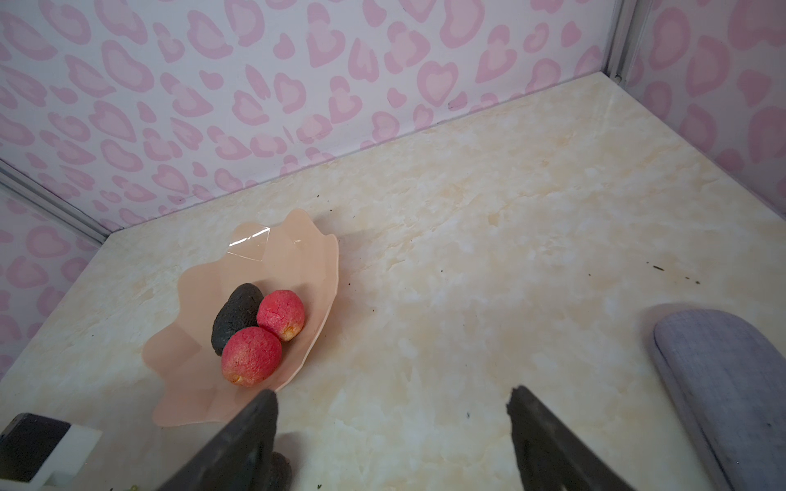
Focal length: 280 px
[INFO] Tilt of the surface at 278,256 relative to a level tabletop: 37 deg
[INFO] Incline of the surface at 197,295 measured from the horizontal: 49 deg
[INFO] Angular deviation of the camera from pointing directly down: 42 deg
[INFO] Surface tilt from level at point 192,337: 48 deg
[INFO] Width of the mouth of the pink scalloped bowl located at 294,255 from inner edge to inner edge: 9.1 inches
